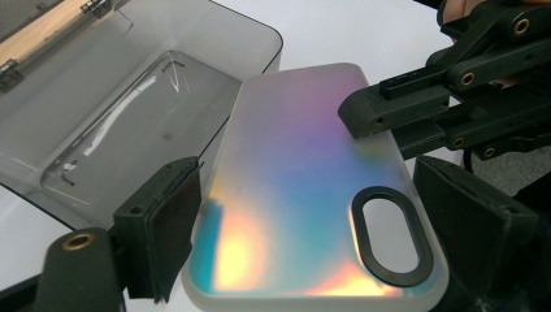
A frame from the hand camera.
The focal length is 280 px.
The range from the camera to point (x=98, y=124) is 316 millimetres.
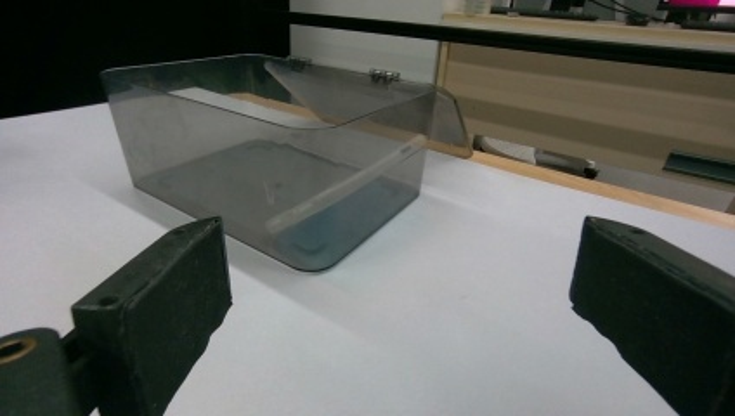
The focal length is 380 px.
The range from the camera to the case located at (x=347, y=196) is 240 millimetres.
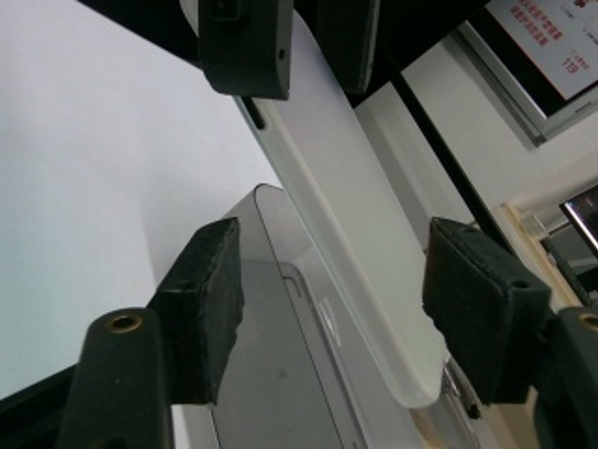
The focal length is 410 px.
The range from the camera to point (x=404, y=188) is 1567 millimetres.
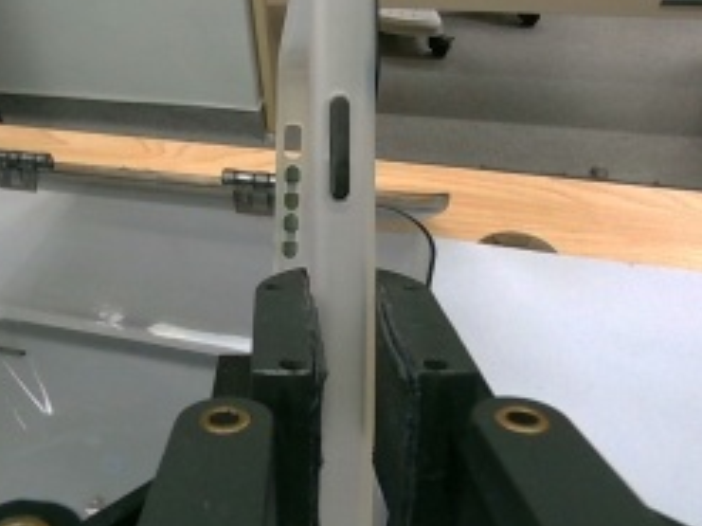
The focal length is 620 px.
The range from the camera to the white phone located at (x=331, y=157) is 84 millimetres.
